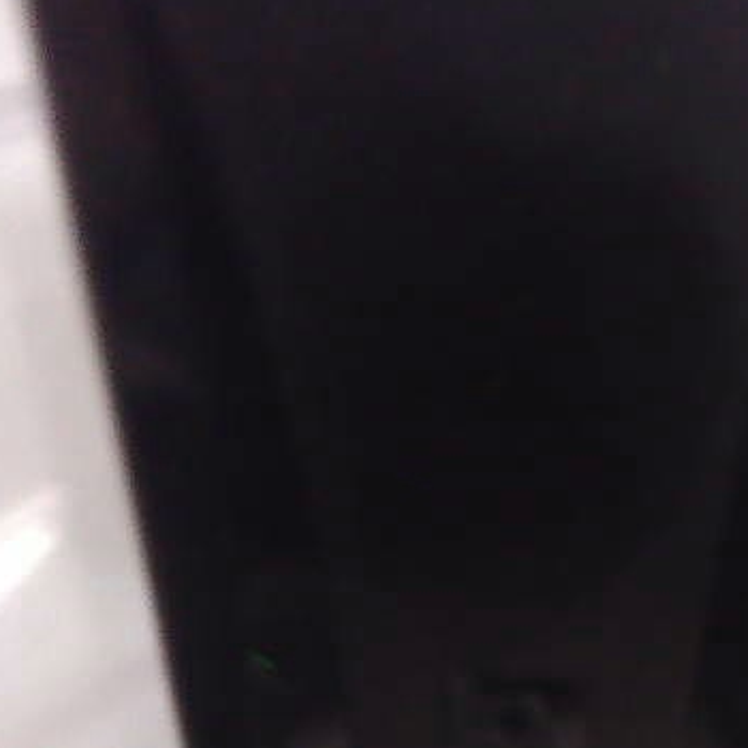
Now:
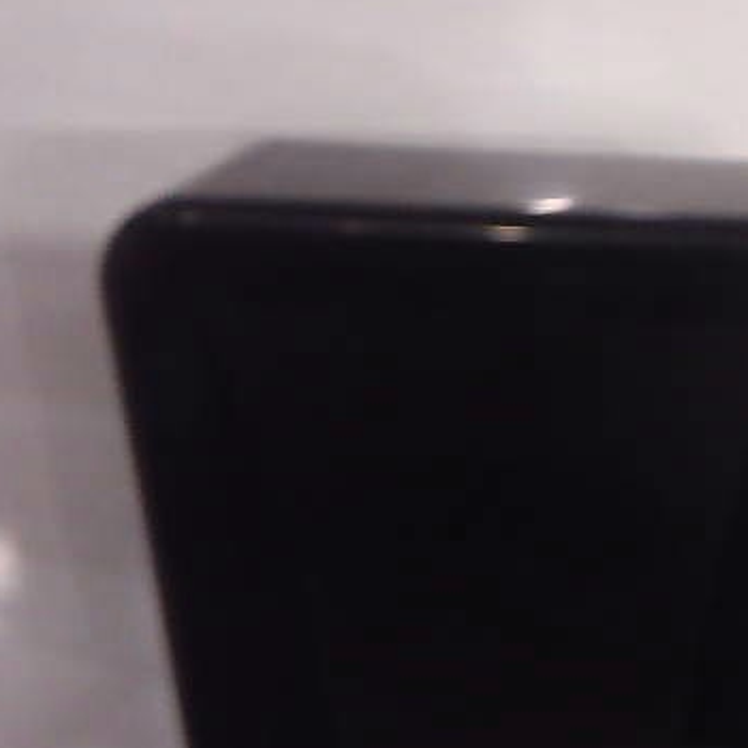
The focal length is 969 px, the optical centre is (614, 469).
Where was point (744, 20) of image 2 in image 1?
out of view
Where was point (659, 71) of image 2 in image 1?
out of view
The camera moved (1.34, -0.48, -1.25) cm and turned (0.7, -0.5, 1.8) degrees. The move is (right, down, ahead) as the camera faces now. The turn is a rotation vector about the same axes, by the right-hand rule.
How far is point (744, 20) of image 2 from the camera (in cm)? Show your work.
In image 1: out of view, so can't triangulate
Estimated depth ≈ 8.1 cm
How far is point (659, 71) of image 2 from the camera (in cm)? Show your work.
In image 1: out of view, so can't triangulate
Estimated depth ≈ 8.1 cm
